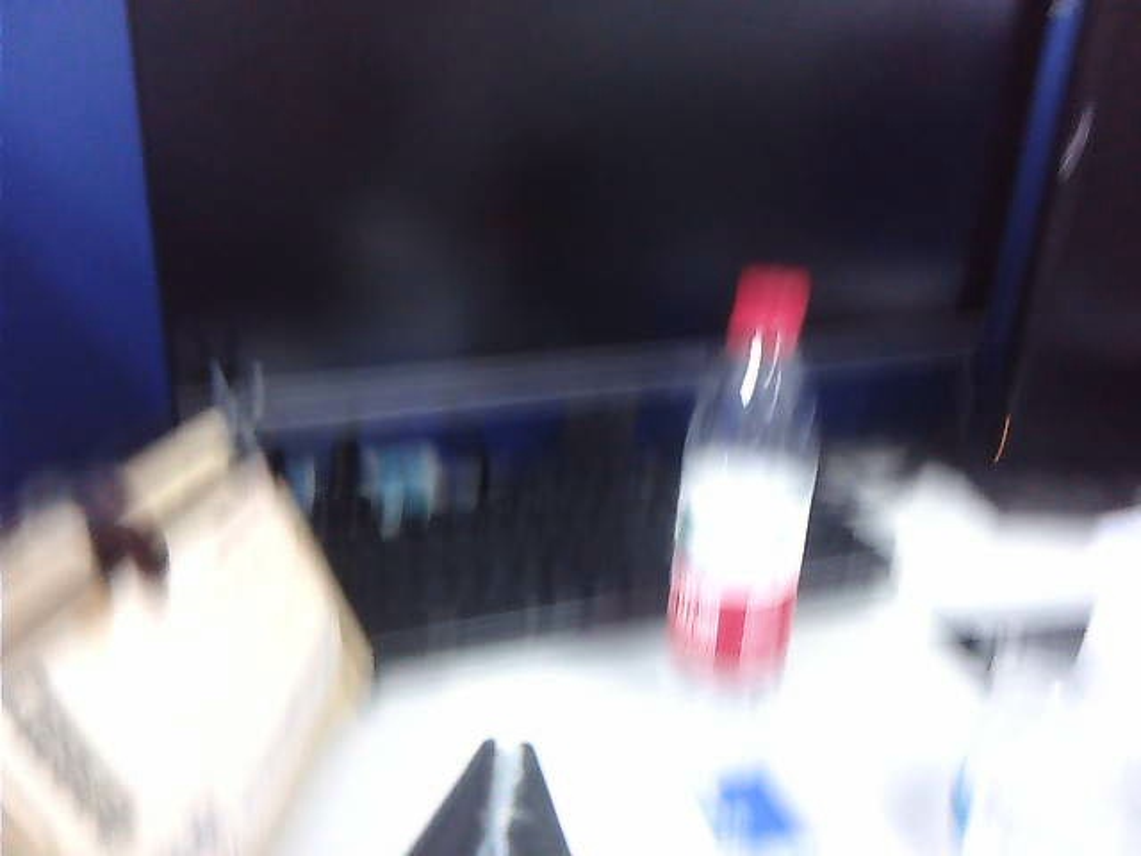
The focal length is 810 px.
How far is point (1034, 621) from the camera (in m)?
0.509
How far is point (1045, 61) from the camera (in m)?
0.609
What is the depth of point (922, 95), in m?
0.563
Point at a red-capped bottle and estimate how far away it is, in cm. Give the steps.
Location: (751, 446)
Edges: (683, 465), (813, 483)
Size in pixels = √((813 − 683)² + (483 − 465)²) = 131 px
Actual size ≈ 6.2 cm
Depth = focal length × actual size ÷ size in pixels = 810 × 6.2 ÷ 131 = 38.3 cm
